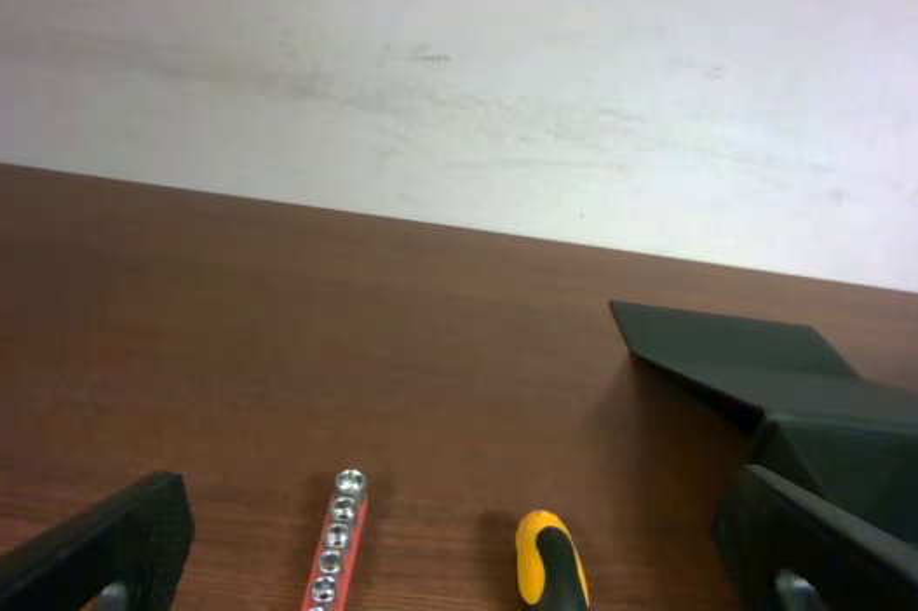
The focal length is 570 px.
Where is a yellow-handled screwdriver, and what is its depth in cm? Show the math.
Position in the image: (551, 568)
Edge pixels: (517, 563), (580, 559)
Apparent span = √((580 − 517)² + (563 − 559)²) = 63 px
Real span ≈ 2.8 cm
Distance = focal length × real span ÷ apparent span = 570 × 2.8 ÷ 63 = 25.3 cm
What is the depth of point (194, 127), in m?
0.576
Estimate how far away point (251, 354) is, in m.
0.384
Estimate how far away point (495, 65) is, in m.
0.550
